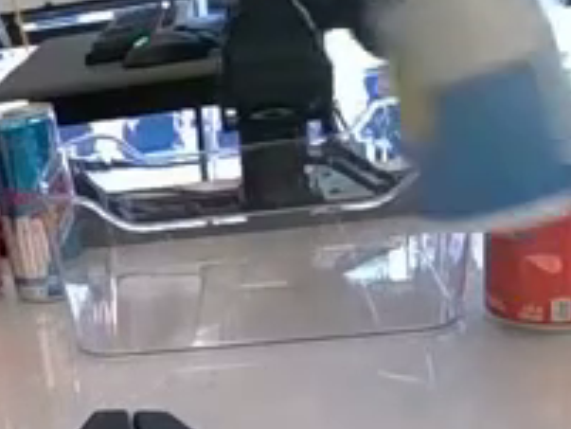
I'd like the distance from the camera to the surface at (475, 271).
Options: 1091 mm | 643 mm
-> 643 mm
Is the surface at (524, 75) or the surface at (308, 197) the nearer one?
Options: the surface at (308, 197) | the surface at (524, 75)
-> the surface at (524, 75)
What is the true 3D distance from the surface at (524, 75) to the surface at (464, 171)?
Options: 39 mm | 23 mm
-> 39 mm
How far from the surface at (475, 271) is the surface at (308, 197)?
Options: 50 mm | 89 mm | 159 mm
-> 159 mm
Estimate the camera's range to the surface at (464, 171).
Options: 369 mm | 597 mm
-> 369 mm
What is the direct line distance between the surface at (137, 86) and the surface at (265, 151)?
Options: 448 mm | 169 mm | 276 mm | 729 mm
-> 729 mm
